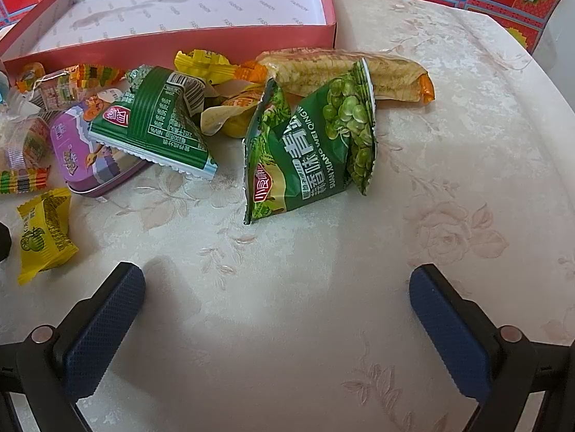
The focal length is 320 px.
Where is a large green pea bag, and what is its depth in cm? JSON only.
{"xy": [305, 155], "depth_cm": 11.2}
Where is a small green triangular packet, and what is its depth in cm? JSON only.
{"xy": [150, 123], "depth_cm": 11.5}
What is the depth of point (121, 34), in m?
0.217
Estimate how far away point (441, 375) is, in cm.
8.9
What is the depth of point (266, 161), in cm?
11.9
